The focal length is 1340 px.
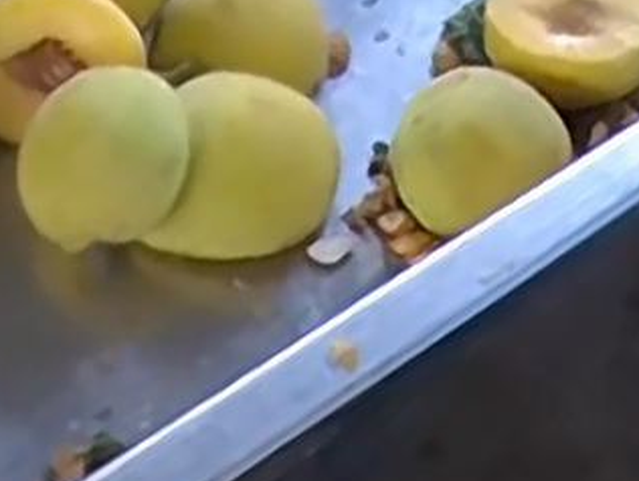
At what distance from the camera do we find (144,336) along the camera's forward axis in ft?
1.327

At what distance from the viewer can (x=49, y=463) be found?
14.79 inches

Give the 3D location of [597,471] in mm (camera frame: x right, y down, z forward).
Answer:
(173, 143, 848)

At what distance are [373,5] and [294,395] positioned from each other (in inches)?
8.30

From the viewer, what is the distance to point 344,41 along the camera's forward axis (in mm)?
489

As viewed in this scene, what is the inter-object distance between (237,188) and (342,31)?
0.110m

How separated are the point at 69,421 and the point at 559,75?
19.2 centimetres

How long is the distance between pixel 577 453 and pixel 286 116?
0.496 m

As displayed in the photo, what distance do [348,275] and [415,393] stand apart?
0.422m

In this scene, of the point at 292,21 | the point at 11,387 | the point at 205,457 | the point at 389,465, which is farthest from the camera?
the point at 389,465

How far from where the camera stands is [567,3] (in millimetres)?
448

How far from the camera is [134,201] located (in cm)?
39.6

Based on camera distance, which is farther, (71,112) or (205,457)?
(71,112)

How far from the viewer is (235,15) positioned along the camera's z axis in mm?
455

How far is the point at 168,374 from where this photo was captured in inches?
15.42

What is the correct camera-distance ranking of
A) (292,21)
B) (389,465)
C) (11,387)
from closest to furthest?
1. (11,387)
2. (292,21)
3. (389,465)

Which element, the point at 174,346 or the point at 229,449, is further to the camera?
the point at 174,346

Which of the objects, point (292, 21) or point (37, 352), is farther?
point (292, 21)

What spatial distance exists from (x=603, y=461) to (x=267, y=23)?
48.6cm

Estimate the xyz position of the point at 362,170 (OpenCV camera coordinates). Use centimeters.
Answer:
(1.5, -2.4, 45.2)

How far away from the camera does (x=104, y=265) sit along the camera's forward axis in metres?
0.426

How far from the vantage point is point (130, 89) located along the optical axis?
1.335 ft

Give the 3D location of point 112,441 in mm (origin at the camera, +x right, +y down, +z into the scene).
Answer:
(-58, 56, 379)
